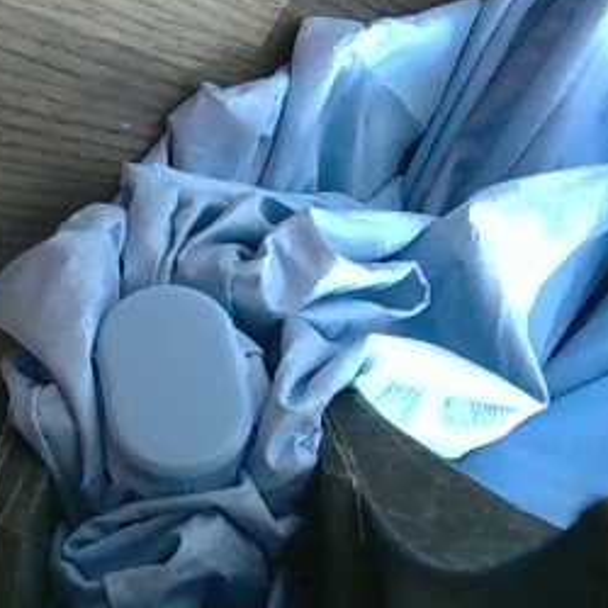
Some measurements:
| distance from camera to the small round cap | 10.4 cm |
| object width the small round cap | 1.6 cm |
